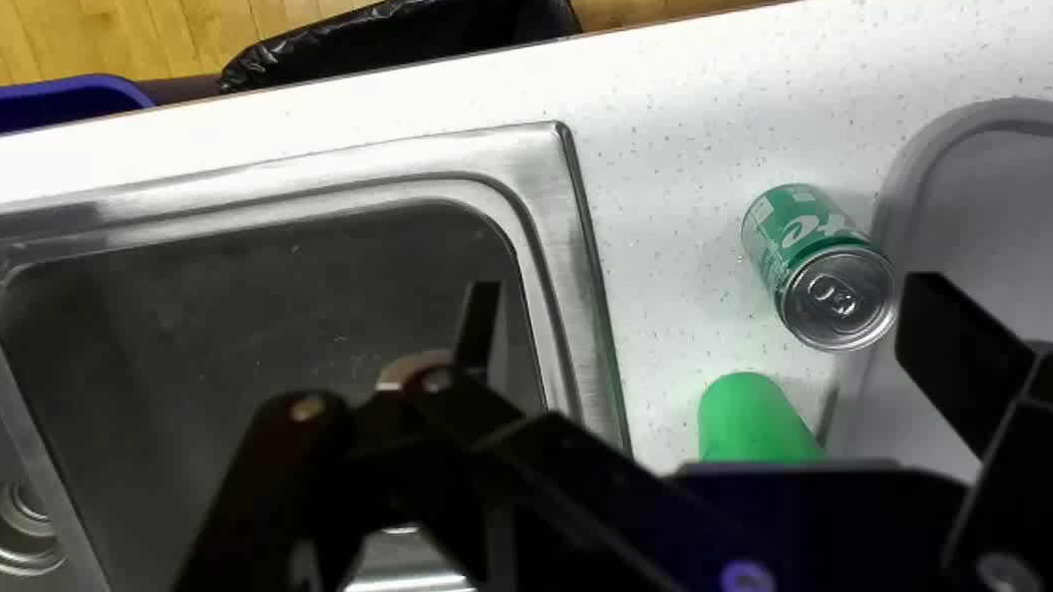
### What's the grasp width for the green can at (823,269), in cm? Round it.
5 cm

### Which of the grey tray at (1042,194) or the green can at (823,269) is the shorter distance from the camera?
the green can

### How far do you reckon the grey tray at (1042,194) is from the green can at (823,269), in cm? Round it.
18 cm

